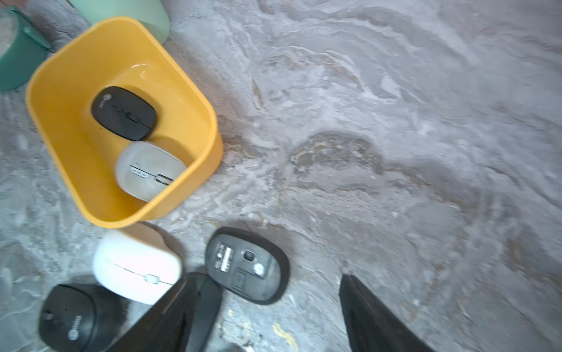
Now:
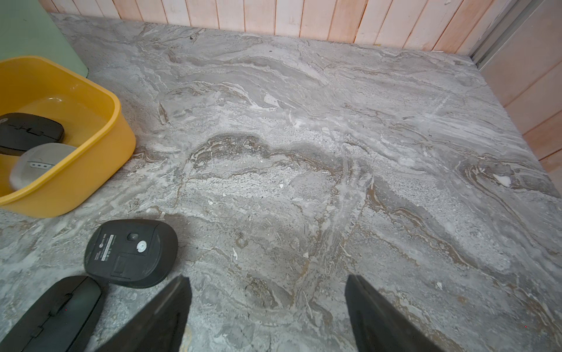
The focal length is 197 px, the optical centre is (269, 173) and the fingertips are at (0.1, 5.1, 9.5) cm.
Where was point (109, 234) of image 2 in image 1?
[226, 245]
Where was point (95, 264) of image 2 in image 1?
[215, 271]
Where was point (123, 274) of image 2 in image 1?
[243, 290]
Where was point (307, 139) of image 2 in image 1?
[434, 154]
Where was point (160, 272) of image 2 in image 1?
[276, 296]
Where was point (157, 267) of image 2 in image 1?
[275, 294]
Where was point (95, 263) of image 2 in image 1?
[215, 271]
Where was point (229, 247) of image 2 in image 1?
[333, 274]
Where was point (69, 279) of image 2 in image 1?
[194, 275]
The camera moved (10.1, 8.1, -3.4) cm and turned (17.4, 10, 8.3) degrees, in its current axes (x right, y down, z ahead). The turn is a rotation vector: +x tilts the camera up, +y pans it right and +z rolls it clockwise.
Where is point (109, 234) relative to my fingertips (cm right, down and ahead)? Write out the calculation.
Match in image 1: (226, 245)
Lens distortion: small
With the camera's turn undone = (226, 245) rotated by (-17.4, -10, -8.3) degrees = (195, 342)
Shift in y = 342 - 234 = 108 px
Pixels from centre = 342 - 173 = 169 px
Depth = (focal length * move down - pixels from centre * move ahead) / shift = (197 * 8.1 - 169 * (-3.4)) / 108 = (1595.7 - (-574.6)) / 108 = 2170.3 / 108 = 20.1 cm
Right of the camera ~ -16.3 cm
Down from the camera ~ 5.8 cm
Offset = (right, down, depth) - fingertips = (-16.3, 5.8, 20.1) - (0.1, 5.1, 9.5) = (-16.4, 0.7, 10.6) cm
Would closing now pinch that exact spot? no
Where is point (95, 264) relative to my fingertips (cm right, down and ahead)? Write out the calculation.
Match in image 1: (215, 271)
Lens distortion: small
With the camera's turn undone = (215, 271) rotated by (-17.4, -10, -8.3) degrees = (181, 387)
Shift in y = 387 - 264 = 123 px
Pixels from centre = 387 - 173 = 214 px
Depth = (focal length * move down - pixels from centre * move ahead) / shift = (197 * 8.1 - 214 * (-3.4)) / 123 = (1595.7 - (-727.6)) / 123 = 2323.3 / 123 = 18.9 cm
Right of the camera ~ -16.7 cm
Down from the camera ~ 8.1 cm
Offset = (right, down, depth) - fingertips = (-16.7, 8.1, 18.9) - (0.1, 5.1, 9.5) = (-16.8, 3.0, 9.4) cm
Would closing now pinch that exact spot? no
